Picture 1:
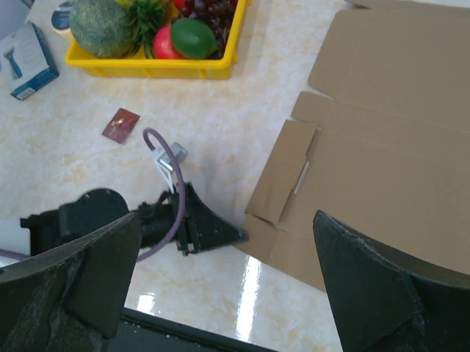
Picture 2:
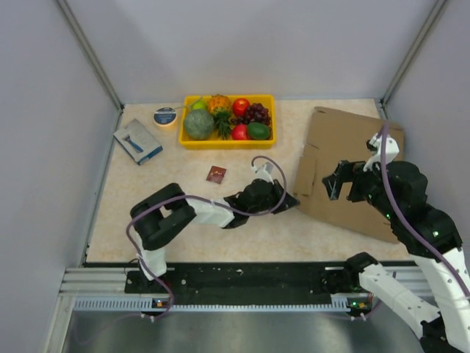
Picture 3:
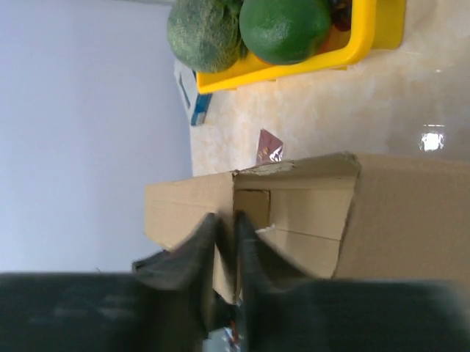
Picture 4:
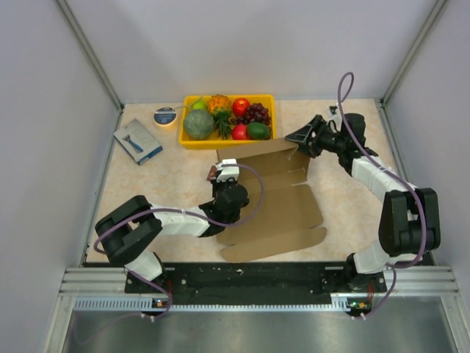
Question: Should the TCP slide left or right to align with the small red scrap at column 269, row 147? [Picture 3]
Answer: right

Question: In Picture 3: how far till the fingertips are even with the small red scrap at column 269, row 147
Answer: 235 mm

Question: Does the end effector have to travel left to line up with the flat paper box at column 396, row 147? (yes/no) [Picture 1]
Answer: no

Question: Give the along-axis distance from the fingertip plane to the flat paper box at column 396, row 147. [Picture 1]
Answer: 243 mm

